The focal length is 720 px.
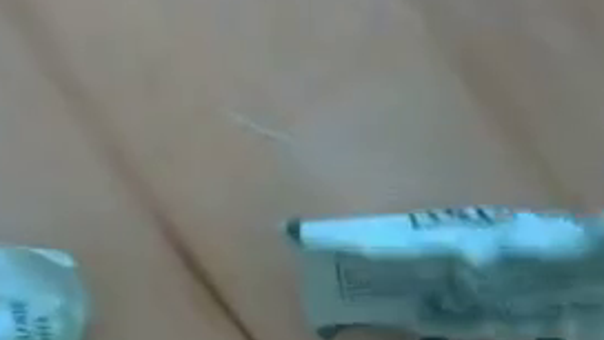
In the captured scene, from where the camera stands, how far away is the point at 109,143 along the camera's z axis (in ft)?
0.382

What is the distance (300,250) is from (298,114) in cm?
2.0

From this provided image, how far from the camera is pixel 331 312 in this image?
0.347 ft

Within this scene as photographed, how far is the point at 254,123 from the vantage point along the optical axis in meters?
0.111

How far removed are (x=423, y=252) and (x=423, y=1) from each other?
0.116ft

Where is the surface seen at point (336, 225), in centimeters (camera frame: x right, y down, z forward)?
(0.5, 0.8, 10.1)

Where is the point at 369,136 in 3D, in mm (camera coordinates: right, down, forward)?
(10, -5, 107)

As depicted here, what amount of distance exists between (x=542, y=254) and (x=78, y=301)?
73mm

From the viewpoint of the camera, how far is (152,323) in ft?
0.389

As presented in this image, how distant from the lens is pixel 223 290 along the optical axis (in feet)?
0.378

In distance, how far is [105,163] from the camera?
0.117m

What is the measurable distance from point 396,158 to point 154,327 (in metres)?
0.047

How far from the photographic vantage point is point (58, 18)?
116 millimetres

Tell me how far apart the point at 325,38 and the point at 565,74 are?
3.4 cm

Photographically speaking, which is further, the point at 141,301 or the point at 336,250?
the point at 141,301

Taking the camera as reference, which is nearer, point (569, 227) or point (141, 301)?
point (569, 227)

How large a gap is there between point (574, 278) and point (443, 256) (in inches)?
0.74

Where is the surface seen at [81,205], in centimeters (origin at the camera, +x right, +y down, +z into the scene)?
(-3.3, 0.6, 11.9)

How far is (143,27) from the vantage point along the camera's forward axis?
113mm

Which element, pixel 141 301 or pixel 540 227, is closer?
pixel 540 227

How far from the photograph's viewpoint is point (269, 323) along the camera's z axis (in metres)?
0.114
